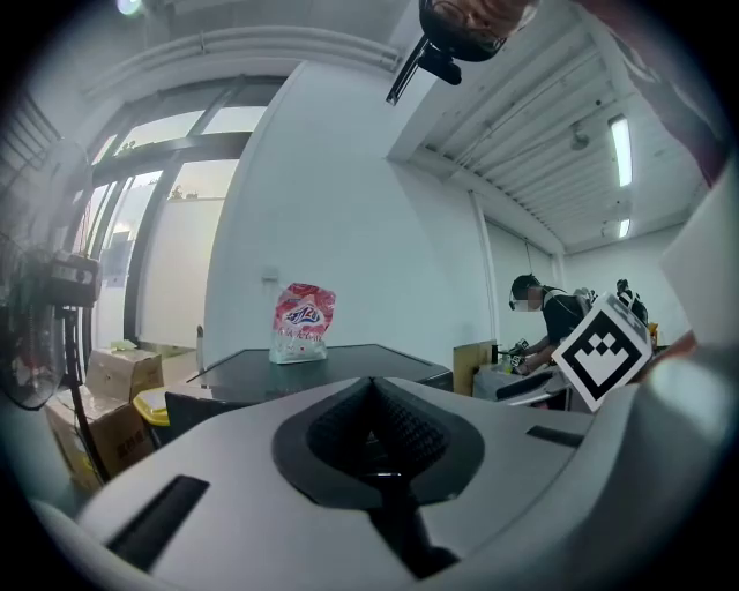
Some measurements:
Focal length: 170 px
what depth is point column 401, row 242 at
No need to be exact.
~131 cm.
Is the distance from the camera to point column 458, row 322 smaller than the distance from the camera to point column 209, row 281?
No.
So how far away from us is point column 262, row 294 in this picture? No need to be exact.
~93 cm.
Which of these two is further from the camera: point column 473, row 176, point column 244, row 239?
Point column 473, row 176.
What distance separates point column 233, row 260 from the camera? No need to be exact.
~89 cm.
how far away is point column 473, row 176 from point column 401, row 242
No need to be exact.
~158 cm.
